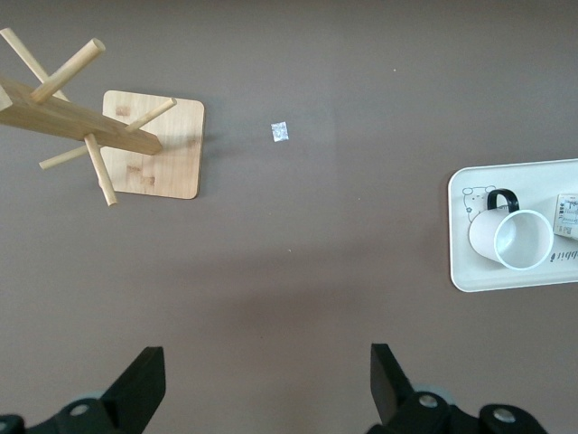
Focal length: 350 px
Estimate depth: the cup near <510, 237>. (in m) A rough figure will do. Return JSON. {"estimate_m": 0.62}
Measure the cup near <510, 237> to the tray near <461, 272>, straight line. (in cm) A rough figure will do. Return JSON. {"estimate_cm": 11}
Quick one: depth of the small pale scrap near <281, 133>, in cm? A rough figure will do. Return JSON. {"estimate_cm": 58}
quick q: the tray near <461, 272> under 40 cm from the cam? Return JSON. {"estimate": false}
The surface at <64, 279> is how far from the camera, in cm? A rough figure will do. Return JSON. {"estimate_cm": 59}
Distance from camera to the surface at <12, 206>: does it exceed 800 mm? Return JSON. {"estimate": false}
